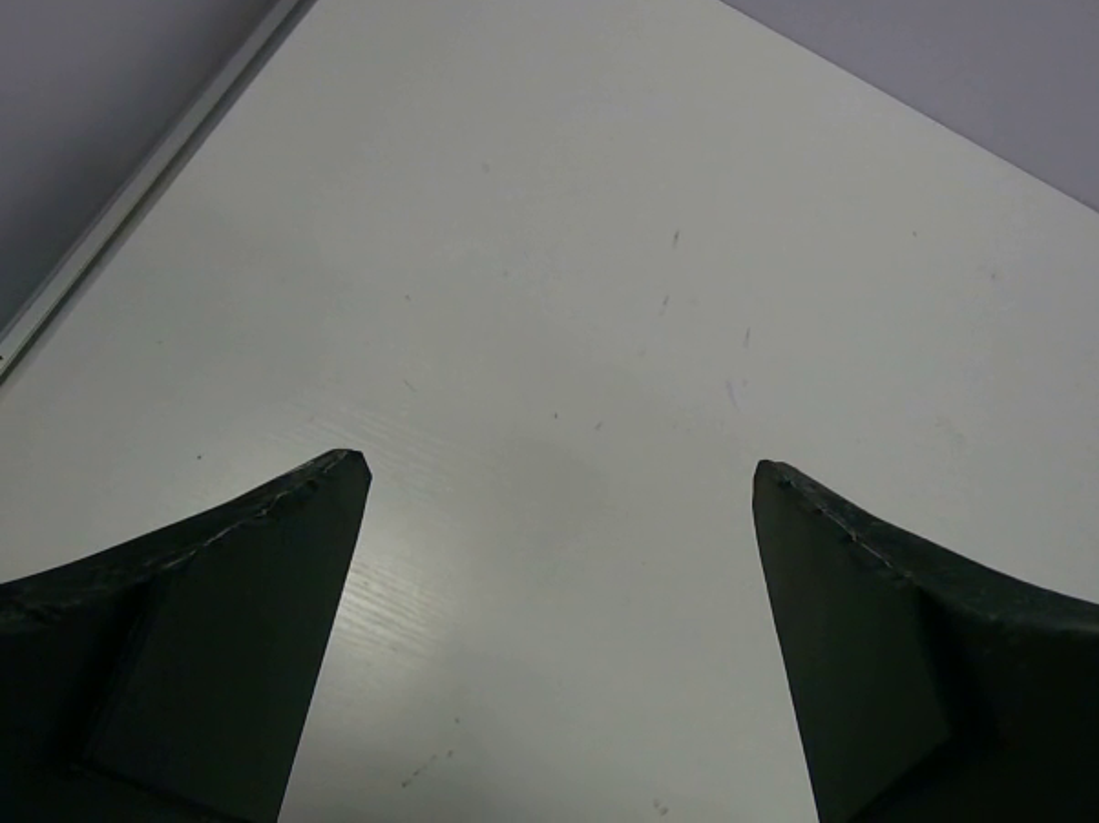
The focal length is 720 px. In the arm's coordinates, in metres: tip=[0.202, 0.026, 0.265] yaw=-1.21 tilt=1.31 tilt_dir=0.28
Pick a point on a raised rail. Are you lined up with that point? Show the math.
Raised rail: at (167, 166)
Where the gripper would land if lowered straight down: (418, 611)
Offset right in the image ≈ -0.176 m
Offset up in the image ≈ 0.247 m
Image right, in the arm's axes = (cos(yaw), sin(yaw)) = (cos(-1.21), sin(-1.21)) = (0.353, -0.936)
Image up, in the arm's axes = (-sin(yaw), cos(yaw)) = (0.936, 0.353)
Move = offset right × image right + offset up × image up = -0.176 × (0.353, -0.936) + 0.247 × (0.936, 0.353) = (0.169, 0.252) m
Goal = tip + move = (0.202, 0.026) + (0.169, 0.252) = (0.371, 0.278) m
Distance to move = √(0.169² + 0.252²) = 0.303 m
Lined up (within 0.02 m)? 0.303 ≥ 0.02, so no
